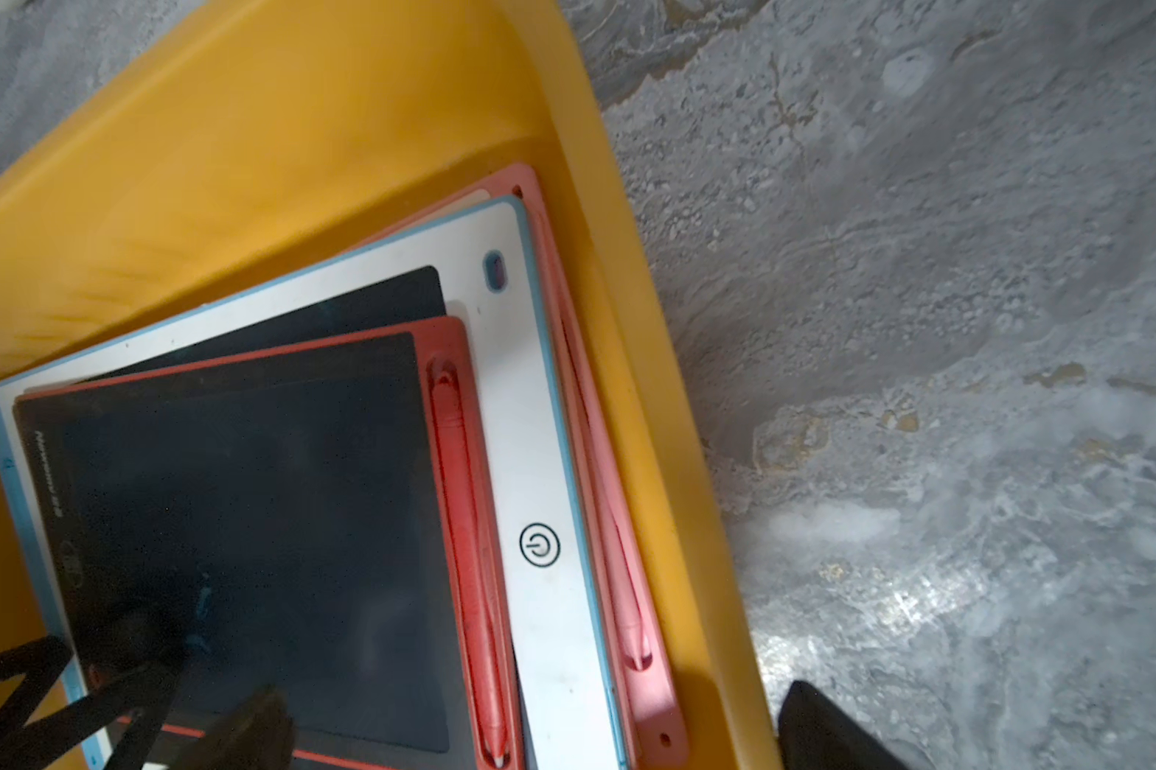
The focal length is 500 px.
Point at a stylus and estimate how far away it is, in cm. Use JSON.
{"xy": [478, 631], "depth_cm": 13.9}
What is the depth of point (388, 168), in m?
0.17
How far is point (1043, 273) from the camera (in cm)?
12.4
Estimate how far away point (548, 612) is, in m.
0.14
